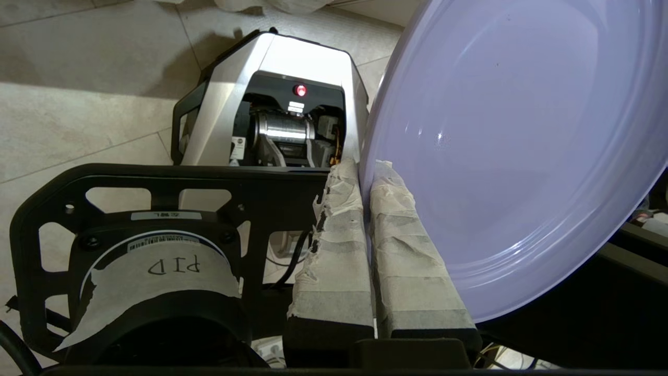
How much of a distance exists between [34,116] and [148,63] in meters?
0.315

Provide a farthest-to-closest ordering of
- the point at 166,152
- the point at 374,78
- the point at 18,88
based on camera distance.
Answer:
the point at 374,78, the point at 166,152, the point at 18,88

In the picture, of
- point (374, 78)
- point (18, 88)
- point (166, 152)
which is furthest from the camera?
point (374, 78)

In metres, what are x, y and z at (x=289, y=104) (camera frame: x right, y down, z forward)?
(-0.120, -0.234, 0.893)

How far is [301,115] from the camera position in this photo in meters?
0.935

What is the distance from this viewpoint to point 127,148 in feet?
3.284

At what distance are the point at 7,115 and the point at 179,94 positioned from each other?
40.6 cm

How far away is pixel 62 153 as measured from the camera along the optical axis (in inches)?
36.93

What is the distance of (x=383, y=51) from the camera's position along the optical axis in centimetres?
119.8

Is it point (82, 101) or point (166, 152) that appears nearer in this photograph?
point (82, 101)

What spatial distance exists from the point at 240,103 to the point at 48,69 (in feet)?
1.597

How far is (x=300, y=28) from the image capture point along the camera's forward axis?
1044mm

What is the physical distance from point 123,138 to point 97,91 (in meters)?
0.141

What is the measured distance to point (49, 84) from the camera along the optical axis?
33.62 inches

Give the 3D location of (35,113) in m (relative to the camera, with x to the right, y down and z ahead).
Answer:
(-0.776, -0.209, 0.870)

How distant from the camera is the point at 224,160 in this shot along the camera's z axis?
0.891m

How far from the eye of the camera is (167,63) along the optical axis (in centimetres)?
94.3

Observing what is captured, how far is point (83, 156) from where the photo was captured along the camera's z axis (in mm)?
960

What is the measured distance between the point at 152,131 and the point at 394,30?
0.862 m

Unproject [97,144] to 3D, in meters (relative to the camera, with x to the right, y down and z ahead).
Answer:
(-0.680, -0.141, 0.964)

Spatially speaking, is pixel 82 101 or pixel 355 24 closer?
pixel 82 101

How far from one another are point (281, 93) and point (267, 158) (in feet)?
0.578

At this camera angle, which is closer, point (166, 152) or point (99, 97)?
point (99, 97)
